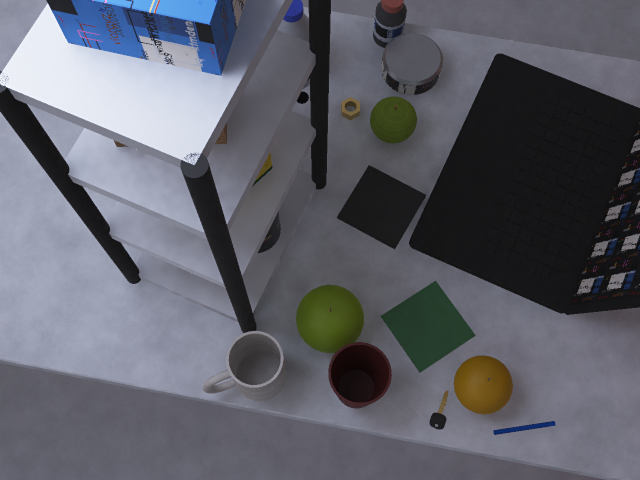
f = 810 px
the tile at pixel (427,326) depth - 103.8 centimeters
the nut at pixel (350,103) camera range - 114.1 centimeters
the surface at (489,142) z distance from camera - 111.6 centimeters
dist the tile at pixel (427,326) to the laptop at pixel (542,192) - 24.4 centimeters
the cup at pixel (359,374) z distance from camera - 101.4 centimeters
